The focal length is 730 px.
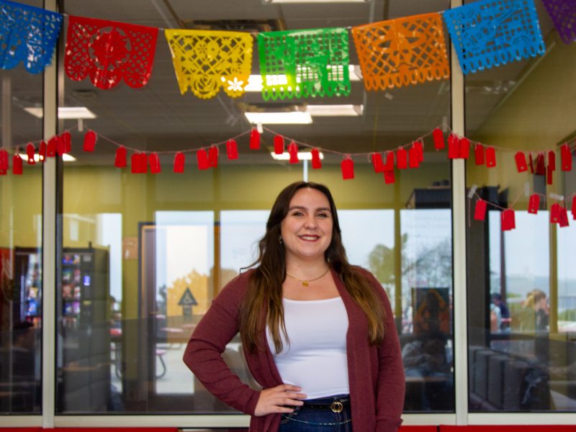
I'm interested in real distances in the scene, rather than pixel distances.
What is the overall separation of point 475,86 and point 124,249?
78.6 inches

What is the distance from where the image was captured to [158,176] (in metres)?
3.83

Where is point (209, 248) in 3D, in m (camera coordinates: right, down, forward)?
(-0.44, 0.18, 4.09)

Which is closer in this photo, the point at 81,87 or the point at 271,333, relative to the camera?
the point at 271,333

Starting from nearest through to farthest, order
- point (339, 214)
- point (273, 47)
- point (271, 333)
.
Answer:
point (271, 333), point (273, 47), point (339, 214)

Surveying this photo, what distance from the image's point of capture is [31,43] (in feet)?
10.6

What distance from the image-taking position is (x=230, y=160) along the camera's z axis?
378 cm

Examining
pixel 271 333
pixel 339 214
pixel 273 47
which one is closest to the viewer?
pixel 271 333

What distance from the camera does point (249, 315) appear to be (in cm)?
220

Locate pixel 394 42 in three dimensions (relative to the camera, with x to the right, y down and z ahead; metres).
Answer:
(0.46, -0.75, 3.14)

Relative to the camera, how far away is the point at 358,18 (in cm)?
354

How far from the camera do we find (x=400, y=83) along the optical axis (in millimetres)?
3195

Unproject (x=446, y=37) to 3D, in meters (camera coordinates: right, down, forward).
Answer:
(0.73, -0.82, 3.35)

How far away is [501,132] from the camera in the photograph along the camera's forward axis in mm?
3563

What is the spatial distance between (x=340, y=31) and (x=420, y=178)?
0.86m

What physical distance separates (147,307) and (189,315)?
24 cm

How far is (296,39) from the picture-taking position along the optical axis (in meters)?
3.21

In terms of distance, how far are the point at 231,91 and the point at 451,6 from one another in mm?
1097

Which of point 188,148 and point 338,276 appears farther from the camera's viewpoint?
point 188,148

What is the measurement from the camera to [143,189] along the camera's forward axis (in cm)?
388

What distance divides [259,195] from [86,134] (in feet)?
3.09

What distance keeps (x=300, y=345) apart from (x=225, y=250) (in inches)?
77.3
